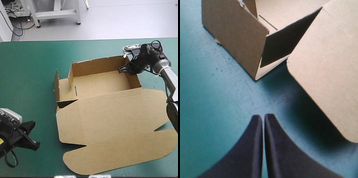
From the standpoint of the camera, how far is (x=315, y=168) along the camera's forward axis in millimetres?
64

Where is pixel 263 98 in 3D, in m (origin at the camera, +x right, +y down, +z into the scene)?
(-0.008, 0.015, 0.292)

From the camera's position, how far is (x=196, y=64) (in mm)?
320

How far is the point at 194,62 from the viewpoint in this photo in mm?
322

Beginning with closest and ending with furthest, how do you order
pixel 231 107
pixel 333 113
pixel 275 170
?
pixel 275 170, pixel 333 113, pixel 231 107

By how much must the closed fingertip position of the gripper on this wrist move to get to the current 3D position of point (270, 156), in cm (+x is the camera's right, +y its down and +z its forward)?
(0.4, 0.2, -4.4)

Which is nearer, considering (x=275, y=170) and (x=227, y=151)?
(x=275, y=170)

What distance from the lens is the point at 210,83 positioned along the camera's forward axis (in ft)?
0.995

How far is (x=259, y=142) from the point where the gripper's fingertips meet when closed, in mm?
31

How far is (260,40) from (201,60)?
0.130 m

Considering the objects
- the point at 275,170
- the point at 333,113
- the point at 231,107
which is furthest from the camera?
the point at 231,107

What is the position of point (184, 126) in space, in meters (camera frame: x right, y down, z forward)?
(-0.125, 0.056, 0.271)

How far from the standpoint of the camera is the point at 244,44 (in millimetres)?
287

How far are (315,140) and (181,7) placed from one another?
0.373m

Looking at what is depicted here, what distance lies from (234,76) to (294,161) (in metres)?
0.254

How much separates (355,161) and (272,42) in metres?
0.194

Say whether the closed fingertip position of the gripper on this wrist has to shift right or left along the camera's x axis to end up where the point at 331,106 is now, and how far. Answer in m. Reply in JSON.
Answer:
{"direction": "right", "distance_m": 0.070}

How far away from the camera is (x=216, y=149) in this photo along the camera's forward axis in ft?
0.846

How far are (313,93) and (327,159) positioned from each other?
0.106 metres

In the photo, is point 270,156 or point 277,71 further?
point 277,71

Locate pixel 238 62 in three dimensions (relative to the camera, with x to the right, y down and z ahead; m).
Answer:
(-0.054, -0.047, 0.321)

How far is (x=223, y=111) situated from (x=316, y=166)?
0.233m

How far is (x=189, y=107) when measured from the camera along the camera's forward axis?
0.285 meters

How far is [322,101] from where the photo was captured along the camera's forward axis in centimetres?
20.1

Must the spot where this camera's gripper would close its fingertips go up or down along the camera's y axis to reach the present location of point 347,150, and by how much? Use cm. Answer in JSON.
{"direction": "down", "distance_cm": 5.7}

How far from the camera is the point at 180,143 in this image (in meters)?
0.261
